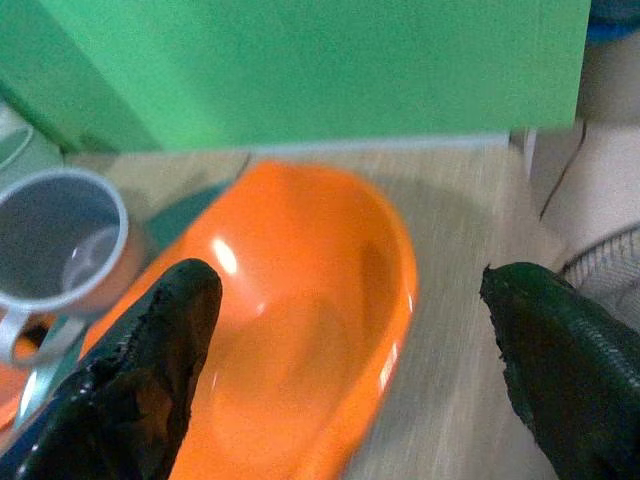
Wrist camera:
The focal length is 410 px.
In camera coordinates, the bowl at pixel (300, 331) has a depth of 23.3cm.
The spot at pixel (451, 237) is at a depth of 24.1cm.
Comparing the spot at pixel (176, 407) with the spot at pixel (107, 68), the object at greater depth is the spot at pixel (107, 68).
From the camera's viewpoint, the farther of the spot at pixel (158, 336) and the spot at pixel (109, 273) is the spot at pixel (109, 273).
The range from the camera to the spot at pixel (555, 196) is 94.2cm.
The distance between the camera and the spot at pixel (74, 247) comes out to 28.0cm.
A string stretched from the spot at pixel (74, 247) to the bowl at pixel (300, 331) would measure 17.3cm.
